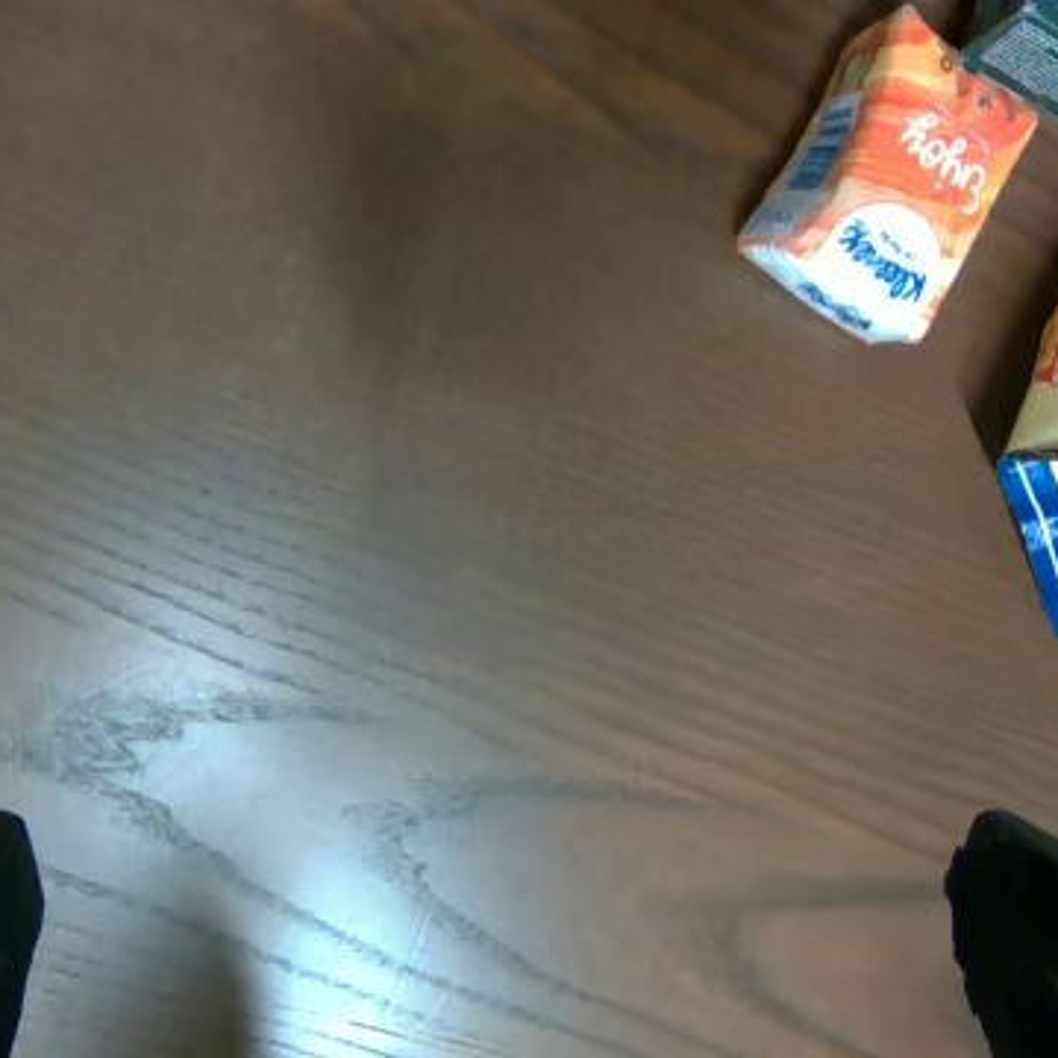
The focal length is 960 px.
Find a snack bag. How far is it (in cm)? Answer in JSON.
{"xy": [862, 230], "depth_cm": 24.7}
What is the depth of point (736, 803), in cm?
30.5
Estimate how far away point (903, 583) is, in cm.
30.2
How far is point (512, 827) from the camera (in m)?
0.295
